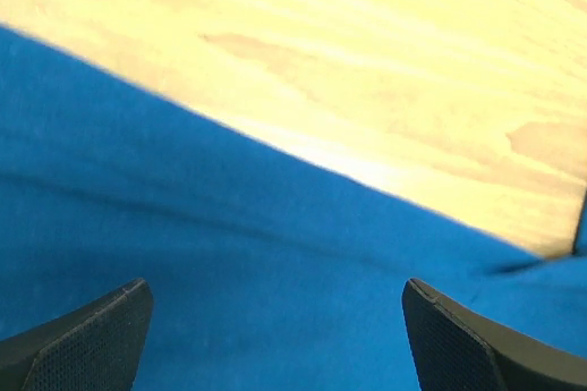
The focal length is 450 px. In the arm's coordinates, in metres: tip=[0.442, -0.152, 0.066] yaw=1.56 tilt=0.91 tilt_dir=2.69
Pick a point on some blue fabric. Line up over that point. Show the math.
Blue fabric: at (75, 185)
Where the gripper would land: (225, 269)
Offset right in the picture ≈ -0.057 m
Offset up in the picture ≈ 0.036 m
Picture right, in the arm's axes = (cos(yaw), sin(yaw)) = (cos(1.56), sin(1.56)) = (0.011, 1.000)
Picture up, in the arm's axes = (-sin(yaw), cos(yaw)) = (-1.000, 0.011)
Move = offset right × picture right + offset up × picture up = -0.057 × (0.011, 1.000) + 0.036 × (-1.000, 0.011) = (-0.037, -0.057) m
Goal = tip + move = (0.442, -0.152) + (-0.037, -0.057) = (0.405, -0.209) m
Distance to move = √((-0.037)² + (-0.057)²) = 0.068 m
Lined up already (within 0.02 m)? 0.068 ≥ 0.02, so no
